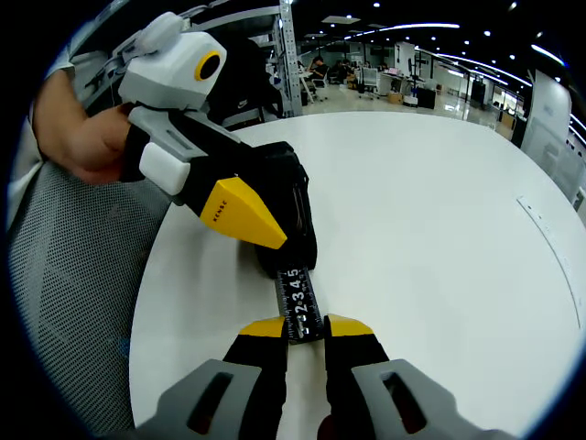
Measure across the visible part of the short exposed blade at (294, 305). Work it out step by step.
Physical size ≈ 2.3 cm
Endpoints: (280, 309), (315, 300)
Size in pixels = √((315 − 280)² + (309 − 300)²) = 36 px
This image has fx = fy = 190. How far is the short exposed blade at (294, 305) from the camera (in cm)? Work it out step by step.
Distance = focal length × physical size ÷ size in pixels = 190 × 2.3 ÷ 36 = 12.1 cm
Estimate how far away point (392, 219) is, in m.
0.184
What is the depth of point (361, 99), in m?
3.629
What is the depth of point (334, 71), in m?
4.262
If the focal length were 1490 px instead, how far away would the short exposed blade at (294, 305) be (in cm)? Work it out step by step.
Distance = focal length × physical size ÷ size in pixels = 1490 × 2.3 ÷ 36 = 95.2 cm
